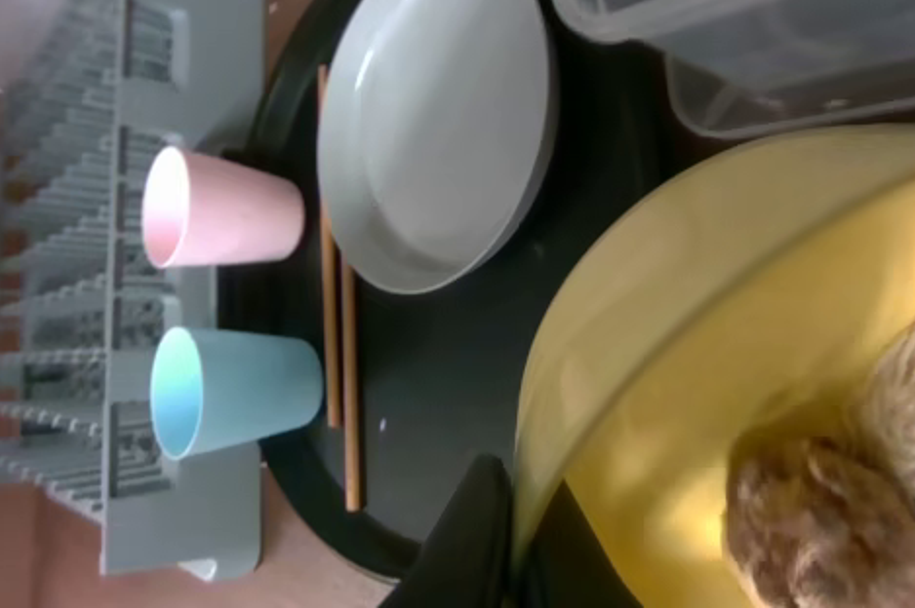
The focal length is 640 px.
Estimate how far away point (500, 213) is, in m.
0.32
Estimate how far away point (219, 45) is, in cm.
48.9
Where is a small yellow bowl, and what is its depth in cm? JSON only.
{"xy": [703, 267], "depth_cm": 8.1}
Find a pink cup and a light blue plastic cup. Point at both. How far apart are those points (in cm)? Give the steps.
Pink cup: pixel (221, 209), depth ≈ 38.6 cm
Light blue plastic cup: pixel (235, 380), depth ≈ 36.6 cm
Offset across the image ≈ 10.2 cm
Depth offset = 38.6 - 36.6 = 2.0 cm
Distance = √(offset across the image² + depth offset²) = √(10.2² + 2.0²) = 10.4 cm
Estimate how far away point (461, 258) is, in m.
0.33
